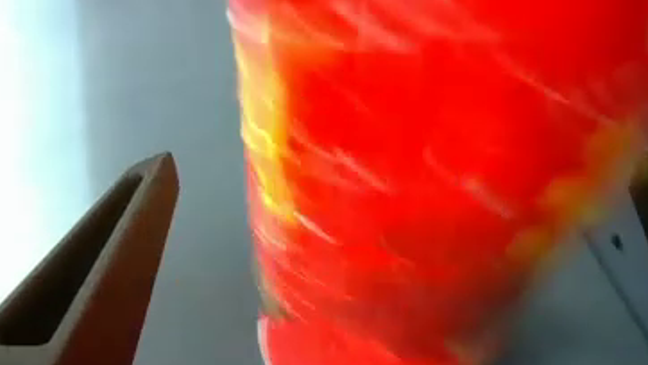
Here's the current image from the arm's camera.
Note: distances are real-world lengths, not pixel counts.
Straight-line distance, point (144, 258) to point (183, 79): 17.0cm.
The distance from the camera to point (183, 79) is 26.4cm.
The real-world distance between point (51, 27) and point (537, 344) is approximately 25.2cm.
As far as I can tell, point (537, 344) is 19.5cm from the camera.
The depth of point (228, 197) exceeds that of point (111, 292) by 13.3cm.
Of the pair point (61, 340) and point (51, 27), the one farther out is point (51, 27).
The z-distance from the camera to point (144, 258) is 10.8cm.
